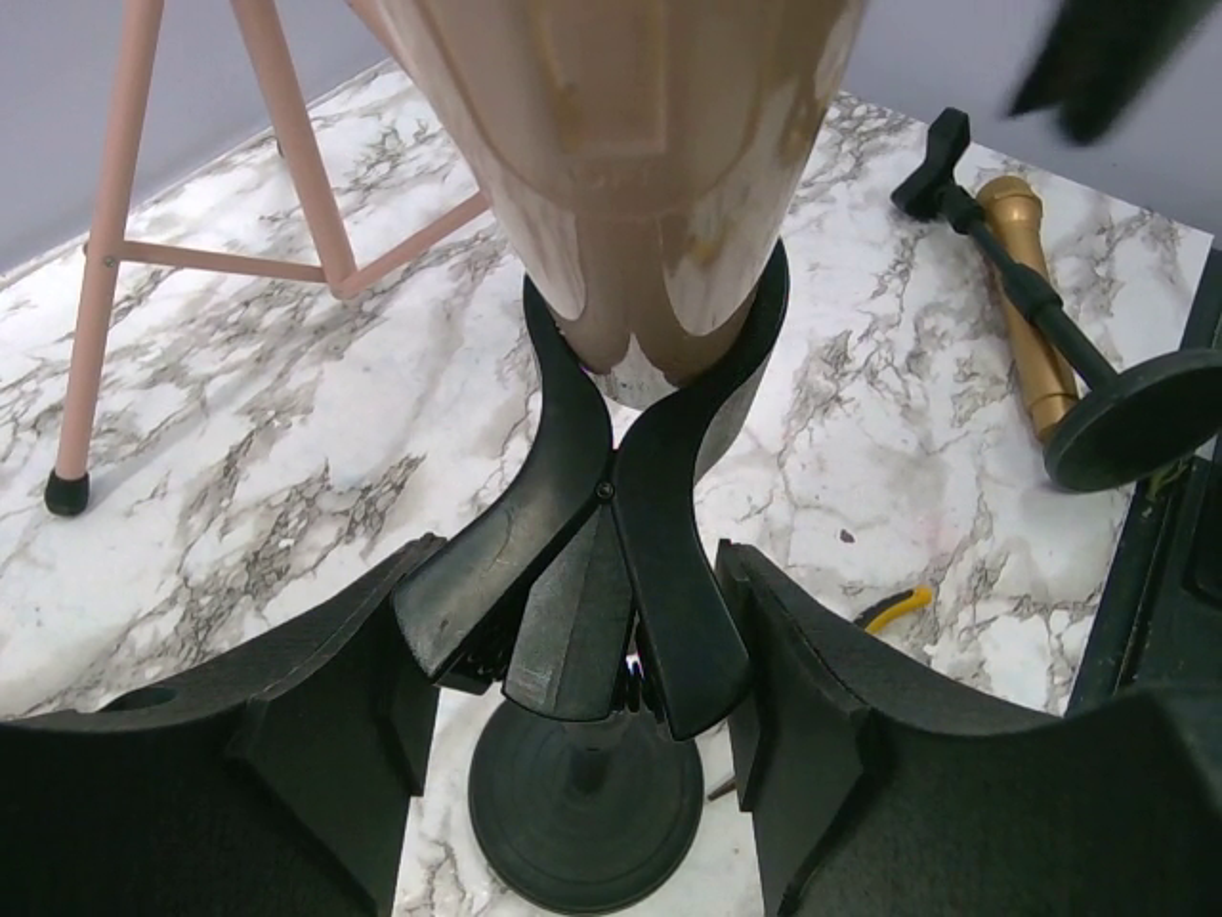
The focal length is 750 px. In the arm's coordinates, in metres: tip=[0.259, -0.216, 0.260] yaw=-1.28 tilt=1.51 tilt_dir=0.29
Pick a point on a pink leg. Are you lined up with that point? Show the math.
Pink leg: pixel (69, 501)
Where the gripper would land, going straight down: (583, 562)
Error right in the picture: about -0.287 m
Error up in the picture: about 0.155 m
Picture right, in the arm's axes = (cos(yaw), sin(yaw)) = (cos(-1.28), sin(-1.28)) = (0.287, -0.958)
Picture up, in the arm's axes = (-sin(yaw), cos(yaw)) = (0.958, 0.287)
Move = error right * picture right + error up * picture up = -0.287 * (0.287, -0.958) + 0.155 * (0.958, 0.287) = (0.066, 0.319) m
Target = tip + move = (0.259, -0.216) + (0.066, 0.319) = (0.325, 0.103) m
Distance to move = sqrt(0.066^2 + 0.319^2) = 0.326 m
Lined up (within 0.02 m)? 0.326 >= 0.02, so no
